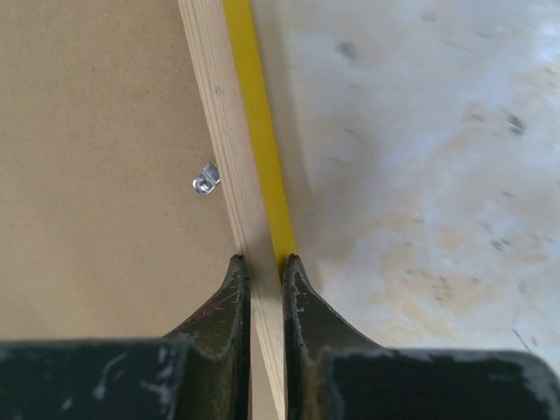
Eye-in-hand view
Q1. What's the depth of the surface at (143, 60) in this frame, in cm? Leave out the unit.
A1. 14.5

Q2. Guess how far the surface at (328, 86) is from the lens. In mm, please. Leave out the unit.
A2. 127

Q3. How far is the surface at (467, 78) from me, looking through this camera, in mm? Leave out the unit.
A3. 113

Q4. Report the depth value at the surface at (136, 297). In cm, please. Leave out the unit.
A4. 19.7

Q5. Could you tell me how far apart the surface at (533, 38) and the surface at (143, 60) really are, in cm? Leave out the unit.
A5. 13.0

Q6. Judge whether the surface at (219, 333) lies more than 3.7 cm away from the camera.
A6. Yes

